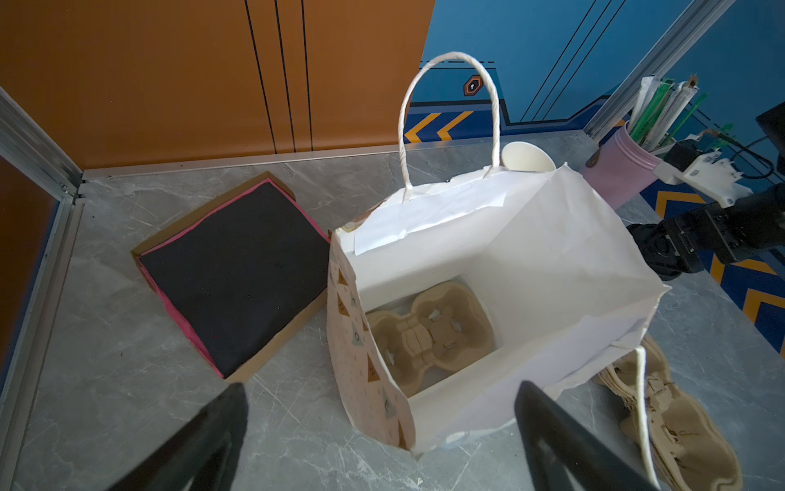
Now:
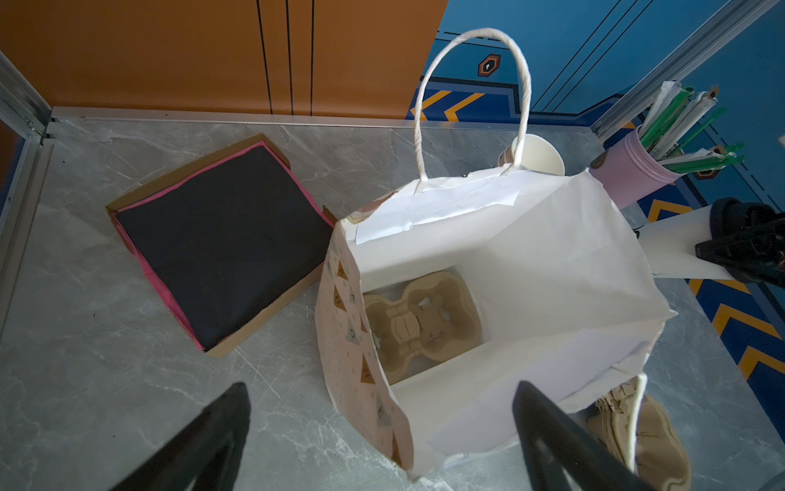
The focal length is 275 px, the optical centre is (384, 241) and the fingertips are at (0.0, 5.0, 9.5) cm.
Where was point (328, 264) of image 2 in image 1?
[330, 276]
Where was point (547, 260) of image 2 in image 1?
[546, 256]
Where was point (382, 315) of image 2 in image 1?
[393, 330]
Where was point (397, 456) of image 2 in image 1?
[402, 441]
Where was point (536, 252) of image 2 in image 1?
[534, 249]
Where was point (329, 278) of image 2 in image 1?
[332, 289]
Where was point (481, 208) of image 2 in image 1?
[472, 212]
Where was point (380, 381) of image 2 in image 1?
[383, 374]
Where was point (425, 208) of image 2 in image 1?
[416, 215]
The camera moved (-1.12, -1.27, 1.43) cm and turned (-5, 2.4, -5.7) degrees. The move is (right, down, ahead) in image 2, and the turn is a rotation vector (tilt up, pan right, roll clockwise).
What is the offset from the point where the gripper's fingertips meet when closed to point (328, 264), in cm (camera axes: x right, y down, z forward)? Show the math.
Match in image 1: (330, 276)
Lens distortion: small, but non-square pixels can throw off triangulation
Estimated depth ~ 20.6 cm
Right of the camera = (x - centre x) * depth / focal length = (328 - 384) * 20.6 / 275 = -4.2 cm
Down from the camera = (y - centre y) * depth / focal length = (264 - 241) * 20.6 / 275 = 1.7 cm
From the fingertips = (right, down, depth) - fingertips = (-4.2, 1.7, 20.6) - (0.0, 5.0, 9.5) = (-4.2, -3.3, 11.1) cm
Between the fingers? no
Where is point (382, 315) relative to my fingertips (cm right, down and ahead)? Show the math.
Match in image 1: (393, 330)
Lens distortion: small, but non-square pixels can throw off triangulation
Estimated depth ~ 36.1 cm
Right of the camera ~ -0.2 cm
Down from the camera ~ 9.1 cm
From the fingertips = (right, down, depth) - fingertips = (-0.2, 9.1, 36.1) - (0.0, 5.0, 9.5) = (-0.2, 4.1, 26.6) cm
Between the fingers? no
